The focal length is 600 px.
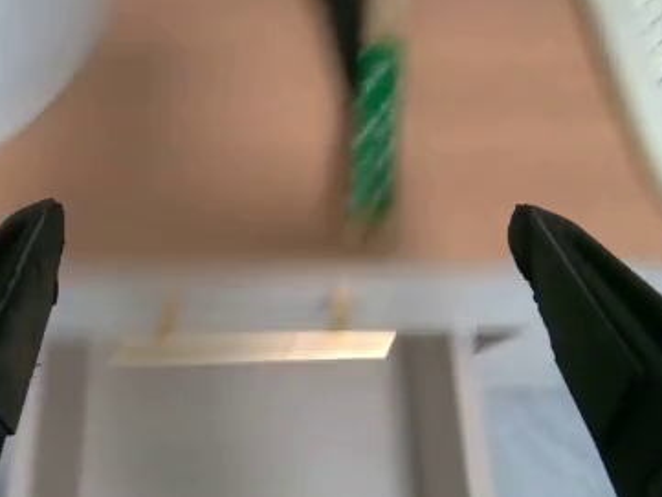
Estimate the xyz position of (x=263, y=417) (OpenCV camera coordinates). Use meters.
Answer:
(-0.071, 0.172, 0.609)

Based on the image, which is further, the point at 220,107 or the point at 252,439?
the point at 252,439

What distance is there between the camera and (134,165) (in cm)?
20.4

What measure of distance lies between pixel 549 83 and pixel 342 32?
80 millimetres

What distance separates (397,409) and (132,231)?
0.481m

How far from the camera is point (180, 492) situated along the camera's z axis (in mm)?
577

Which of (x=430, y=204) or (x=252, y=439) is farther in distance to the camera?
(x=252, y=439)

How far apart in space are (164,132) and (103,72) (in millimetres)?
36

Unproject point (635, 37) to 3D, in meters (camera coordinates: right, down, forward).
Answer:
(0.115, -0.081, 0.245)

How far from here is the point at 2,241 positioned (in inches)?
4.25

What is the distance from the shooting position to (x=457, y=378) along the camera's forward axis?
0.505 metres

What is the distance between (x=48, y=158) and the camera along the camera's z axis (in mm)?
201

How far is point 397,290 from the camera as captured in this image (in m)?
0.217

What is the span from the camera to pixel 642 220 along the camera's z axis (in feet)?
0.731

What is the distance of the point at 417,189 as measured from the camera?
0.215m

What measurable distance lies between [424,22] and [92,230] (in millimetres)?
150

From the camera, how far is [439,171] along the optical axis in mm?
218

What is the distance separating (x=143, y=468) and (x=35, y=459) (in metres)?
0.153

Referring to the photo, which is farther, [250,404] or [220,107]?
[250,404]

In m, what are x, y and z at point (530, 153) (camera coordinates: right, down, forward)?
(0.070, -0.034, 0.225)

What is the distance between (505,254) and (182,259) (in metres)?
0.108
